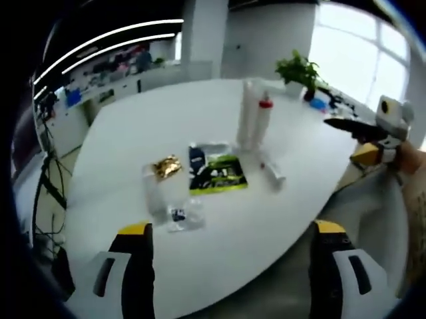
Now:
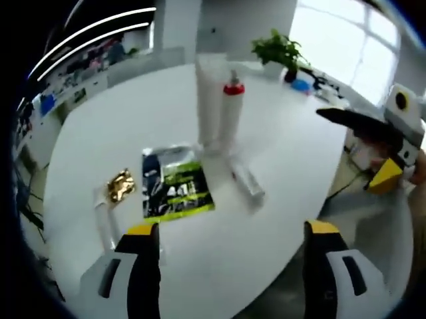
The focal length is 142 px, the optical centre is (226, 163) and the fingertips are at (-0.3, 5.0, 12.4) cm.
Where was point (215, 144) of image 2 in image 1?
[249, 144]
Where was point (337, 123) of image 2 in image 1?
[338, 129]
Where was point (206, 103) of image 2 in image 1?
[247, 111]
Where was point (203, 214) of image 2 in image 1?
[238, 191]
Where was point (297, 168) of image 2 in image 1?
[311, 166]
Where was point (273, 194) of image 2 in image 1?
[292, 181]
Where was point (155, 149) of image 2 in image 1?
[198, 143]
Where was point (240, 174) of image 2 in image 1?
[268, 164]
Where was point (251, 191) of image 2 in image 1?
[276, 176]
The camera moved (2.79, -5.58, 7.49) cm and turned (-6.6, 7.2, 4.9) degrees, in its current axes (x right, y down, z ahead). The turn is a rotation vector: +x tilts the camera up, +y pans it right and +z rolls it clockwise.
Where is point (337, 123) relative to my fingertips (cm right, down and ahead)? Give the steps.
Match in image 1: (338, 129)
Lens distortion: too large to triangulate
Depth ≈ 15.9 cm
Right of the camera ≈ 16.8 cm
Down from the camera ≈ -6.1 cm
Offset = (right, down, depth) − fingertips = (16.8, -6.1, 15.9) − (-0.3, 5.0, 12.4) = (17.1, -11.1, 3.5) cm
If I closed now, would that point be between the fingertips? no
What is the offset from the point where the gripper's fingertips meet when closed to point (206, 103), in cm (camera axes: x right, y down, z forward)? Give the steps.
Match in image 1: (247, 111)
Lens distortion: too large to triangulate
Depth ≈ 18.9 cm
Right of the camera ≈ -3.0 cm
Down from the camera ≈ -8.7 cm
Offset = (right, down, depth) − fingertips = (-3.0, -8.7, 18.9) − (-0.3, 5.0, 12.4) = (-2.7, -13.7, 6.5) cm
If I closed now, would that point be between the fingertips? no
